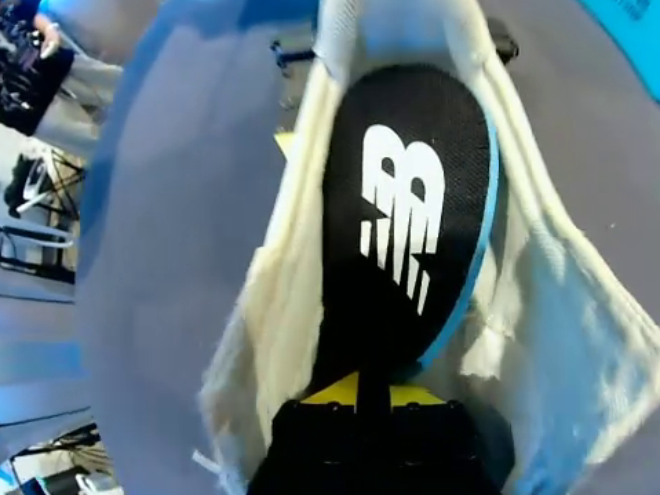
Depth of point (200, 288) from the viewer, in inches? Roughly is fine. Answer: approximately 7 in
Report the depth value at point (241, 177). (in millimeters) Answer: approximately 191 mm
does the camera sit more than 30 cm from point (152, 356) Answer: no
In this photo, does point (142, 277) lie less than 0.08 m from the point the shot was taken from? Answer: no
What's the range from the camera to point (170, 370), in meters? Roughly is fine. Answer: approximately 0.18 m
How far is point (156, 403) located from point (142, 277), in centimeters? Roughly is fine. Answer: approximately 10 cm
